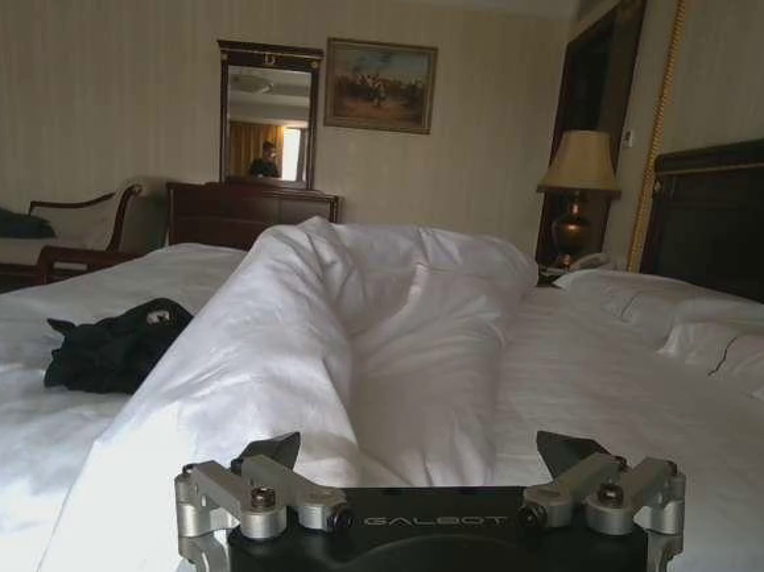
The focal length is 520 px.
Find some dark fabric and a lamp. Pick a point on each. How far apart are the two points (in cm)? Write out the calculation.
Dark fabric: pixel (106, 356), depth ≈ 72.2 cm
Lamp: pixel (581, 168), depth ≈ 260.0 cm
Offset in the image plane ≈ 158.6 cm
Depth offset = 260.0 - 72.2 = 187.8 cm
Total distance = sqrt(offset in the image plane^2 + depth offset^2) = sqrt(158.6^2 + 187.8^2) = 245.8 cm
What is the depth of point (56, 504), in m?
0.518
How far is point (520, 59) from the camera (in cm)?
374.5
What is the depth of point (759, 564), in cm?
58.1
